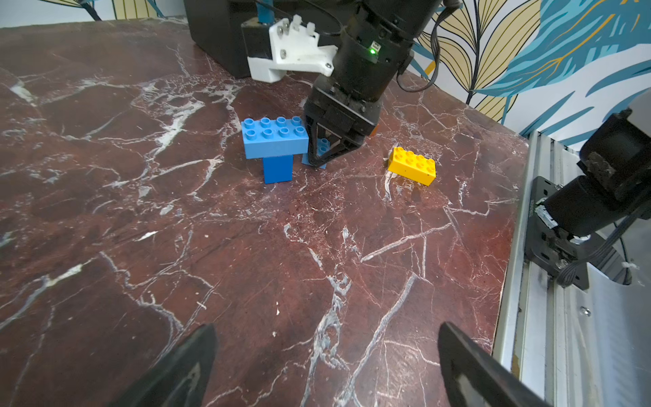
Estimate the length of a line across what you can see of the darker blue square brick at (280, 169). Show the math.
True span ≈ 3.2 cm
Edges: (264, 171), (292, 168)
Span in the image = √((292 − 264)² + (171 − 168)²) = 28 px
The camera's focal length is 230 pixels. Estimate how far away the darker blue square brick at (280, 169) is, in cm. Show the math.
Depth = focal length × true span / span in the image = 230 × 3.2 / 28 = 26.3 cm
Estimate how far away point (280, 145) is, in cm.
22.9
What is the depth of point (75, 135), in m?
0.244
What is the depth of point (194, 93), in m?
0.333
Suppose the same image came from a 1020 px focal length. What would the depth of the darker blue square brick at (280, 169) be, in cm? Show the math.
Depth = focal length × true span / span in the image = 1020 × 3.2 / 28 = 116.6 cm
